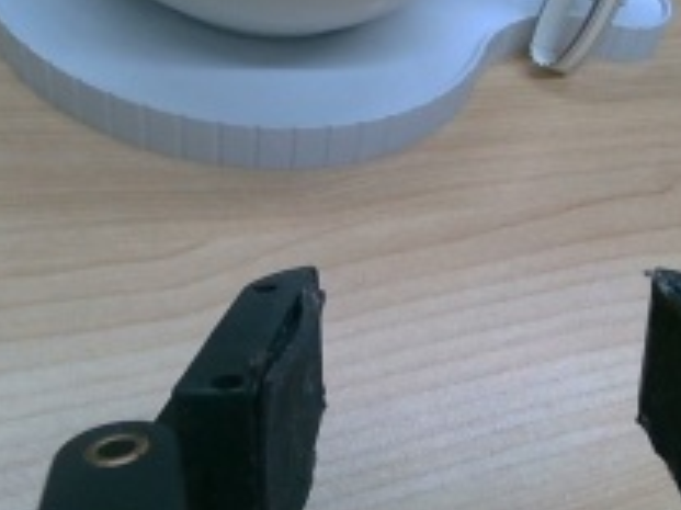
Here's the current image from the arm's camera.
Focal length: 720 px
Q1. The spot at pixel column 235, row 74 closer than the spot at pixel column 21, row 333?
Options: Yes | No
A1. No

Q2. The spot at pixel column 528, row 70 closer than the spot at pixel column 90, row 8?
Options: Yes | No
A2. No

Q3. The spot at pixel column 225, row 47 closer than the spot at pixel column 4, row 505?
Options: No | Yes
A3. No

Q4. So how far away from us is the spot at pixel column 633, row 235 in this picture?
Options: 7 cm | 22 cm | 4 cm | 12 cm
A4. 22 cm

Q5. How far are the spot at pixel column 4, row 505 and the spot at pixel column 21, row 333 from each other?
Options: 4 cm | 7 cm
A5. 4 cm

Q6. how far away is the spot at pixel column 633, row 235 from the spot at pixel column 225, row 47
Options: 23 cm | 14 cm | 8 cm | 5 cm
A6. 14 cm

